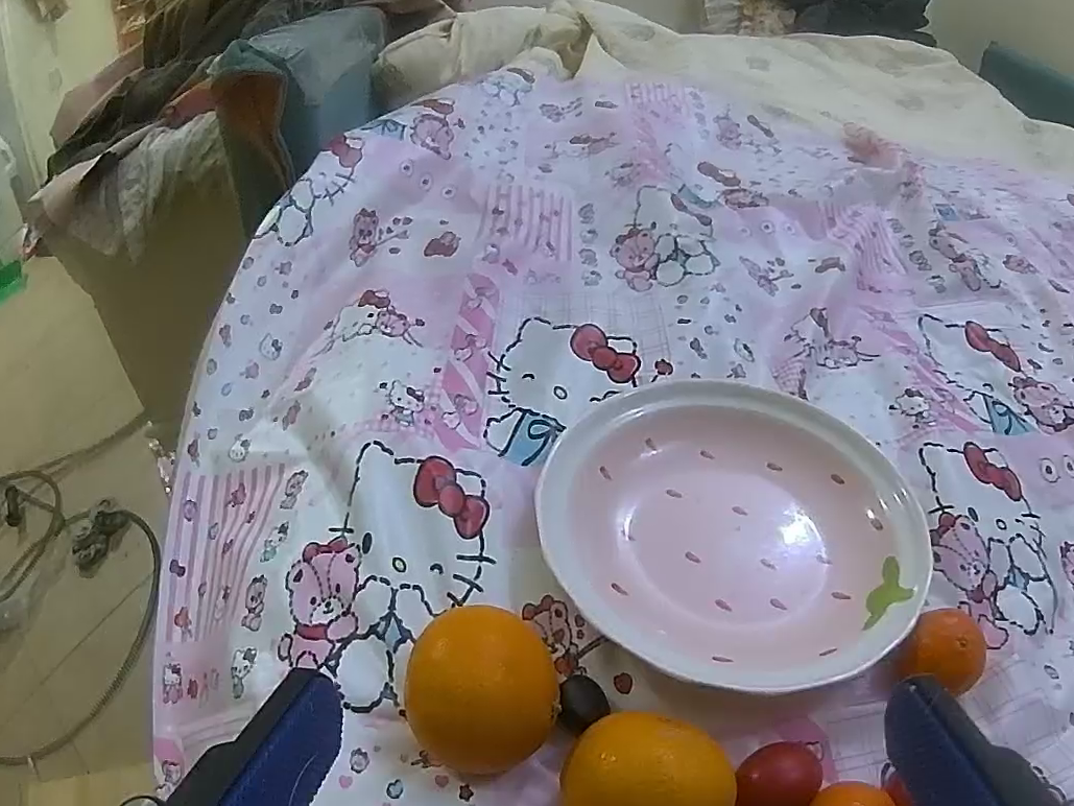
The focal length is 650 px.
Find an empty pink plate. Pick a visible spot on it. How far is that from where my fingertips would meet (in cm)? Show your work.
Where the fingertips would meet: at (610, 660), depth ≈ 13.1 cm
Empty pink plate: at (734, 408), depth ≈ 36.9 cm
Ahead = object depth − fingertip depth = 36.9 − 13.1 = 23.8 cm
Right of the fingertips ≈ 7.1 cm
Down from the fingertips ≈ -8.3 cm
Distance = √(ahead² + right² + down²) = √(23.8² + 7.1² + (-8.3)²) = 26.2 cm
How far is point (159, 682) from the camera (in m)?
0.269
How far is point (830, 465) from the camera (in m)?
0.353
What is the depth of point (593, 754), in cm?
20.4
